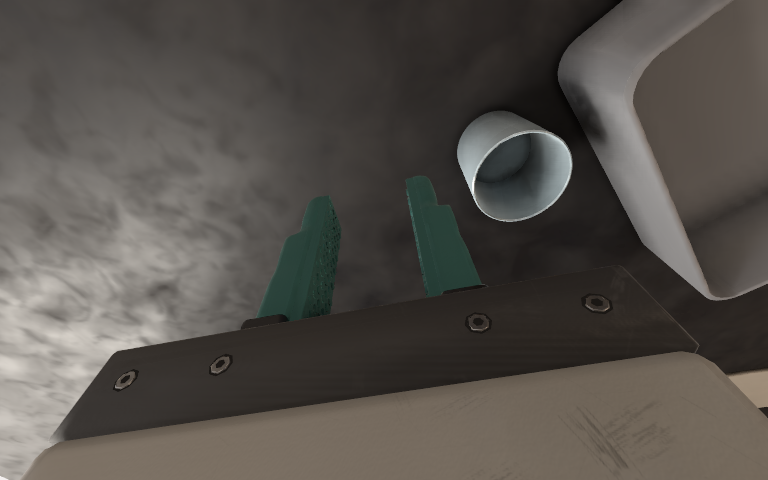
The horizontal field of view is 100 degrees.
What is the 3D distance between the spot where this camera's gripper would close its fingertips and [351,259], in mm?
138

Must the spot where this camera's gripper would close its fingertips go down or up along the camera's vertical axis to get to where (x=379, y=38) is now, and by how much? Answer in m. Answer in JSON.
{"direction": "up", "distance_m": 0.102}

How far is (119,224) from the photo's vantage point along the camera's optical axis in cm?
25.6

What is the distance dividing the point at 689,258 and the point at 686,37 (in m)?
0.132

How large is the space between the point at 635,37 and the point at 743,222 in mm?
201

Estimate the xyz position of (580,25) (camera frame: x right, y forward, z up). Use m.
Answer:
(0.115, 0.189, 0.125)

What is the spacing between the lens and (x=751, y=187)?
0.250 m

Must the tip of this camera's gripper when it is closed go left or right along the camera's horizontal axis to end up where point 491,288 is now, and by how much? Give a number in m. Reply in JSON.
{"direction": "right", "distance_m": 0.027}

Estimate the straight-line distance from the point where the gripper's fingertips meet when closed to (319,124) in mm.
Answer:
97

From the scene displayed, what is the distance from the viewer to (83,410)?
6.2cm

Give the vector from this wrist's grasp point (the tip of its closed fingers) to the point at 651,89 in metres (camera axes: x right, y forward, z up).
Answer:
(0.176, 0.054, 0.079)

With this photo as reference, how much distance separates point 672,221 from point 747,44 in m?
0.117

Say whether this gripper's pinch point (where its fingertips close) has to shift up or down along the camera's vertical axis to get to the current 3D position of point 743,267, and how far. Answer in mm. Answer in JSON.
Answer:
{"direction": "down", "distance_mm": 36}

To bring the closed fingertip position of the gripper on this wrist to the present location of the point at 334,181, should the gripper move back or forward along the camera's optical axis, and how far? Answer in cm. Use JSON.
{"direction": "forward", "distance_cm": 8.9}

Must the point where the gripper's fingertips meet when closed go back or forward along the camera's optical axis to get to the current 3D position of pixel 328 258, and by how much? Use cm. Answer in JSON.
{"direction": "back", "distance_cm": 2.7}

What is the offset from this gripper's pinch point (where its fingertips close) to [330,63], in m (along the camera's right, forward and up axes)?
(-0.027, 0.045, 0.091)

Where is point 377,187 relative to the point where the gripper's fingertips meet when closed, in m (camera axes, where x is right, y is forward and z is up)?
(0.001, 0.093, 0.023)

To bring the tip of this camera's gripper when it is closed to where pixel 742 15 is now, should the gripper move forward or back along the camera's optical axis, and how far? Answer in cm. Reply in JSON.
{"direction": "forward", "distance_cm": 3.3}

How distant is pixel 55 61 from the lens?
19.1cm

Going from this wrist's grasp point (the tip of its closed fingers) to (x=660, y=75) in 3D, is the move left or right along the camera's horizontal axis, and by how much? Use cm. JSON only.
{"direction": "right", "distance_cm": 17.8}
